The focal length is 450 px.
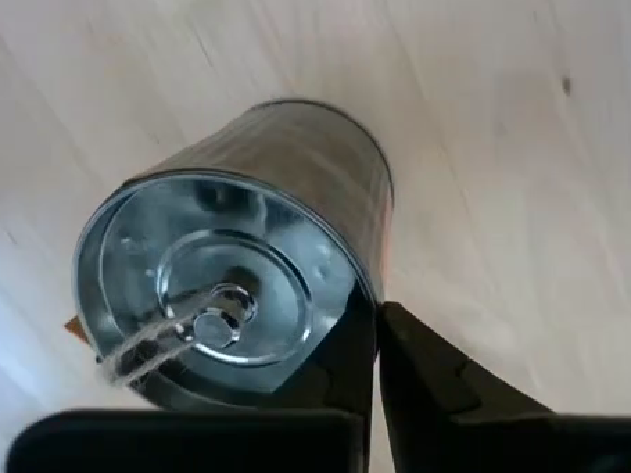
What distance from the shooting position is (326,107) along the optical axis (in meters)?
0.161

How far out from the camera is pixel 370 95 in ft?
0.510

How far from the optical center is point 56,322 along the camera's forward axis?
23.4 centimetres

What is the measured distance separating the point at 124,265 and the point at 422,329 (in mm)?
82

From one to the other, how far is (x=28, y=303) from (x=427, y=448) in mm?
233

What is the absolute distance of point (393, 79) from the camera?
0.152 m

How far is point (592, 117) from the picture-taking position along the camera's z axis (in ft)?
0.477

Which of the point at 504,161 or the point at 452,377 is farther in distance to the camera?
the point at 504,161

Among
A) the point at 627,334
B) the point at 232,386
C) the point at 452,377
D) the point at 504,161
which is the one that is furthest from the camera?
the point at 627,334

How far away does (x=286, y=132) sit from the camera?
0.132m

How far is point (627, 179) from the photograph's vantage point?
152 millimetres

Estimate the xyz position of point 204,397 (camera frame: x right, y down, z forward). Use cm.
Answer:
(-3.2, 4.7, 13.0)

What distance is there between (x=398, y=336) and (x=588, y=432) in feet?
0.164

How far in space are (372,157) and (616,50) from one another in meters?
0.082

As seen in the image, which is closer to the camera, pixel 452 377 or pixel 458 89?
pixel 452 377

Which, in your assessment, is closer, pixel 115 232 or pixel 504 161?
pixel 115 232

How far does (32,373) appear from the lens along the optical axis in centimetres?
25.6

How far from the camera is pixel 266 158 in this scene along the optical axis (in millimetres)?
113

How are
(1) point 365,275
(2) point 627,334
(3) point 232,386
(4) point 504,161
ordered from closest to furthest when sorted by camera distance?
1. (1) point 365,275
2. (3) point 232,386
3. (4) point 504,161
4. (2) point 627,334

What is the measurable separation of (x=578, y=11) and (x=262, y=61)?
0.102 m

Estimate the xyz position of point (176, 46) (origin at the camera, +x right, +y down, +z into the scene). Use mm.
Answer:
(-49, -67, 161)

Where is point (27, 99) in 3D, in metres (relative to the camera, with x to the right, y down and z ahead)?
(-0.114, -0.054, 0.181)

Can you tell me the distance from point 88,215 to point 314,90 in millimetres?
116
